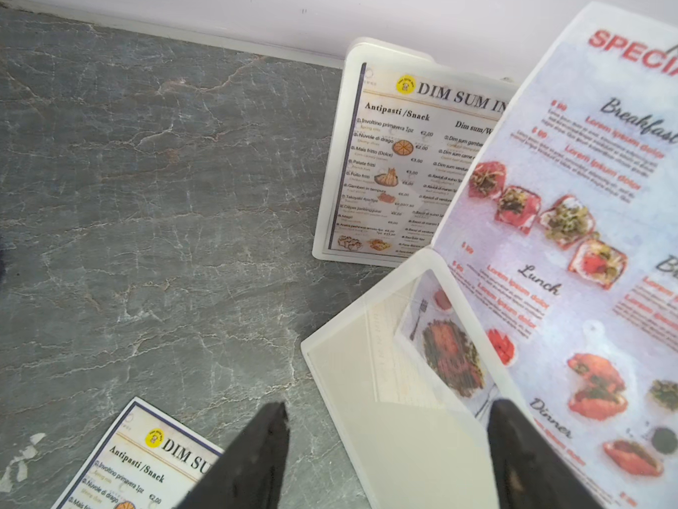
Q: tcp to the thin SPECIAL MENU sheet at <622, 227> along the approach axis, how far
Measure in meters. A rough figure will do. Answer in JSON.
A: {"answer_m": 0.06}
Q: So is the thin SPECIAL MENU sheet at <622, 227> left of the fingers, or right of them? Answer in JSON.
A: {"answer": "right"}
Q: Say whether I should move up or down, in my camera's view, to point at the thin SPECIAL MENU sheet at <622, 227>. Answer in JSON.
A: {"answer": "up"}
